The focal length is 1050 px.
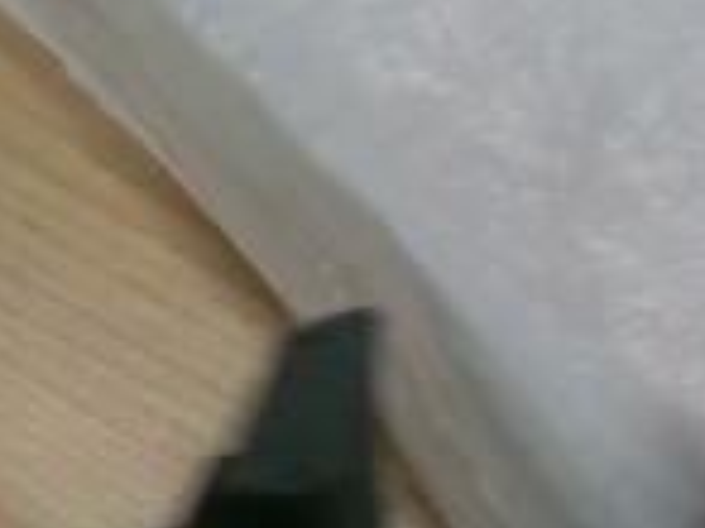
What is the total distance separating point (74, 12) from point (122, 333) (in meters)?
0.046

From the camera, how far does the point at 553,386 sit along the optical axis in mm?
93

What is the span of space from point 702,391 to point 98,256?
7.4 centimetres

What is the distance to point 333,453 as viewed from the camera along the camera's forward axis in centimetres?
7.3

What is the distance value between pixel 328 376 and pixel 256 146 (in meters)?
0.041

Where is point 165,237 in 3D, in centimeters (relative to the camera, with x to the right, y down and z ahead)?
(-2.0, -0.3, 12.0)

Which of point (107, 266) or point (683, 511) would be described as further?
point (107, 266)

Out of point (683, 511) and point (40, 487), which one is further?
point (40, 487)

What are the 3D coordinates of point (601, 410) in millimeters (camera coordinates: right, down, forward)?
(22, 13, 91)

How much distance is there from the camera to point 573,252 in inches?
4.06

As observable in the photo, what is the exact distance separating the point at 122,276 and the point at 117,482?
2.7 centimetres

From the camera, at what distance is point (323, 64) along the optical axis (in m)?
0.126

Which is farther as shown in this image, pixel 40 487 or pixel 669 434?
pixel 40 487

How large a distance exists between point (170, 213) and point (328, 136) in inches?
0.77

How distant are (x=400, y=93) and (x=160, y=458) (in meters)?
0.049

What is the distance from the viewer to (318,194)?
0.363 ft

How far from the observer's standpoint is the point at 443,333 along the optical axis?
9.7 centimetres

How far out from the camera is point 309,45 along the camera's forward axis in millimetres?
129

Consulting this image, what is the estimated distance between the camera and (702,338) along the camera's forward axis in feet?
0.316

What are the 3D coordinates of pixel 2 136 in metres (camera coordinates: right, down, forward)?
(-0.045, -0.016, 0.143)

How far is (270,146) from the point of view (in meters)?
0.116
